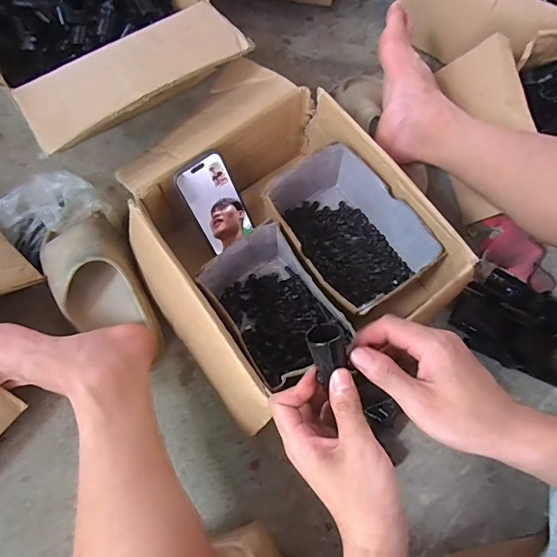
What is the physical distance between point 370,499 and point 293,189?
411 millimetres

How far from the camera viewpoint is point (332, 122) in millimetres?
586

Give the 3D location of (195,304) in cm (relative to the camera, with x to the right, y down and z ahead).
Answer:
(-9.3, 2.9, 47.1)

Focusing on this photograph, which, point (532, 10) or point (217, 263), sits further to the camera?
point (532, 10)

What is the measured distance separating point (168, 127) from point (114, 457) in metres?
0.524

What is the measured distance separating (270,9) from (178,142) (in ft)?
1.397

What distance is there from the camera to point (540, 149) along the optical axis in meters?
0.505

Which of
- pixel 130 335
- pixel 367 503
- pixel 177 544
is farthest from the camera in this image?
pixel 130 335

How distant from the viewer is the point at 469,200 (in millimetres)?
647

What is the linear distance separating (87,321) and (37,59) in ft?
1.448

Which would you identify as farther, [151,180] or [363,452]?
[151,180]

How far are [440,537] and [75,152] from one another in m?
0.758

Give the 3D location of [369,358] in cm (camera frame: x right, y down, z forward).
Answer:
(7.2, 6.3, 33.5)

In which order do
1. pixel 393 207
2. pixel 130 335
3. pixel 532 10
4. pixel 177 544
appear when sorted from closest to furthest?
pixel 177 544 < pixel 130 335 < pixel 393 207 < pixel 532 10

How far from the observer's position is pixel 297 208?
634 millimetres

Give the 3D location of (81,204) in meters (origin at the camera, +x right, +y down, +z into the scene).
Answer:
(-0.275, -0.102, 0.589)

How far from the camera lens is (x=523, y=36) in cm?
65.9

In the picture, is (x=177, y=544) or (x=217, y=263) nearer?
(x=177, y=544)

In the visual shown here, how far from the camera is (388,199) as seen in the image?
0.566 m

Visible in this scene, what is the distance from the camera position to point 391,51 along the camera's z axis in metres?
0.614

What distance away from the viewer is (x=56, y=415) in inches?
21.91

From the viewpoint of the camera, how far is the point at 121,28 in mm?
685

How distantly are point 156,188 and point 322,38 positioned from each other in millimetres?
475
